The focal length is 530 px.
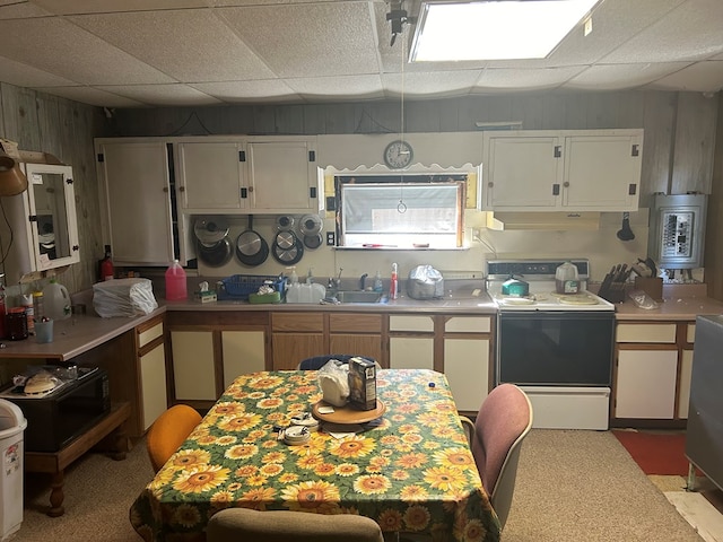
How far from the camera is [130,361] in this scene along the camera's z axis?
129 inches

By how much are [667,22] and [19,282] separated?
138 inches

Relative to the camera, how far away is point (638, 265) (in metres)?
3.76

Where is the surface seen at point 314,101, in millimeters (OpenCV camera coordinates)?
(-338, -1225, 3846)

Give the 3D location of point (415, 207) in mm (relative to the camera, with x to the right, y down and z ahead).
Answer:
(404, -481, 4023)

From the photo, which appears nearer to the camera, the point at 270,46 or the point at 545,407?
the point at 270,46

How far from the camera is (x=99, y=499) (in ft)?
9.27

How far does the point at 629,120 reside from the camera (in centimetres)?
379

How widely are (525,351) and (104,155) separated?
10.7 feet

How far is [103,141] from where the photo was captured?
385 centimetres

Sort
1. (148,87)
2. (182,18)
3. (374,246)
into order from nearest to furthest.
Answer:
(182,18) < (148,87) < (374,246)

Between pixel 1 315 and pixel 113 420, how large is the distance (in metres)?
0.84

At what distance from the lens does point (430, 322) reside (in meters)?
3.58

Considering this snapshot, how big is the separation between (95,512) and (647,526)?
8.91 feet

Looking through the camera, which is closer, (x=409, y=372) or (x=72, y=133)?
(x=409, y=372)

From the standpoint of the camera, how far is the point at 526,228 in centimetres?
369

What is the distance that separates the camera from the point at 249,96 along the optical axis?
11.9 ft

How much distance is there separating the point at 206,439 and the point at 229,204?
230cm

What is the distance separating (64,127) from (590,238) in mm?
3763

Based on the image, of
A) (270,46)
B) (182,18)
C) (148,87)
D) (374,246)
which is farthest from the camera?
(374,246)

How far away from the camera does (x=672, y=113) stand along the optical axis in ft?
12.3

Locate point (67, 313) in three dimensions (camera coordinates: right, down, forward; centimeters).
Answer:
(-187, 27, 339)

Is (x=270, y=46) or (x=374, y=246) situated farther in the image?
(x=374, y=246)
